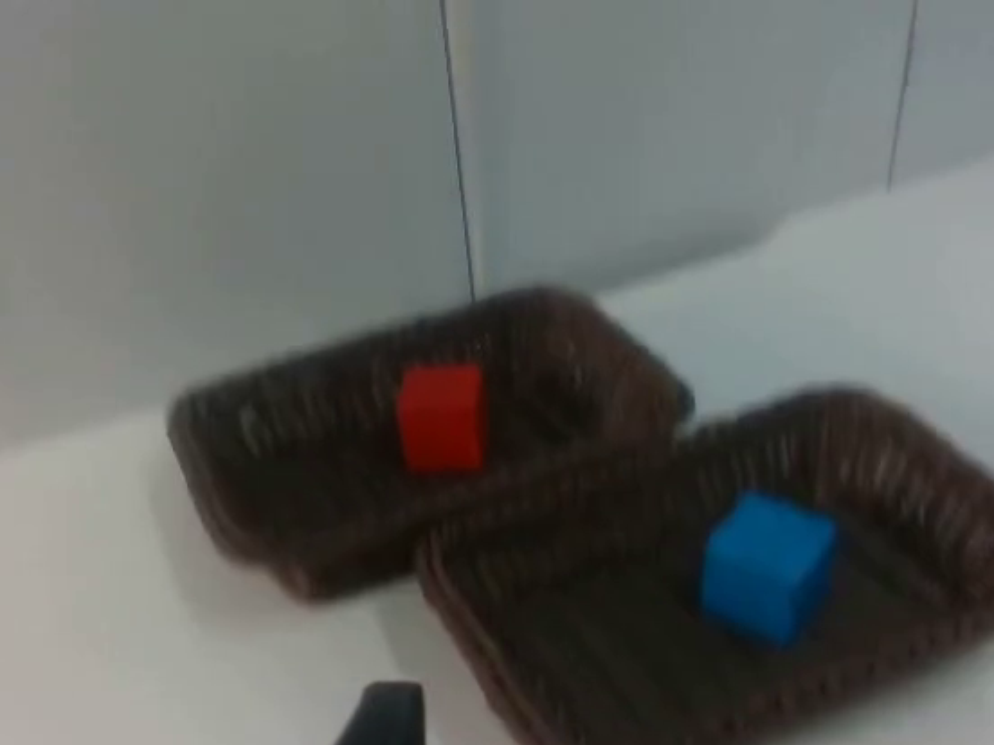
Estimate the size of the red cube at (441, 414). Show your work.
Actual span: about 6.5 cm
Opposite edges: (440, 365), (444, 469)
Apparent span = sqrt((444 - 440)^2 + (469 - 365)^2) = 104 px
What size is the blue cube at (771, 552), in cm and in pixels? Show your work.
Actual span: about 7.0 cm
Opposite edges: (742, 632), (790, 504)
Apparent span = sqrt((790 - 742)^2 + (632 - 504)^2) = 137 px
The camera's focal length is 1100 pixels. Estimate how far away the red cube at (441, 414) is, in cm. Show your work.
Distance from the camera = focal length * actual span / apparent span = 1100 * 6.5 / 104 = 68.8 cm
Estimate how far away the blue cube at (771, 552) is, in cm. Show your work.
Distance from the camera = focal length * actual span / apparent span = 1100 * 7.0 / 137 = 56.2 cm
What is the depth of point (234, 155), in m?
0.716
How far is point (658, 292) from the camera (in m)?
0.872
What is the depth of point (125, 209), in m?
0.706
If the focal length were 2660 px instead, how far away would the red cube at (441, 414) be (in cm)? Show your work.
Distance from the camera = focal length * actual span / apparent span = 2660 * 6.5 / 104 = 166.2 cm
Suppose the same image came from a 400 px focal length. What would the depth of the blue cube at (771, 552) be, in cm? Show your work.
Distance from the camera = focal length * actual span / apparent span = 400 * 7.0 / 137 = 20.4 cm
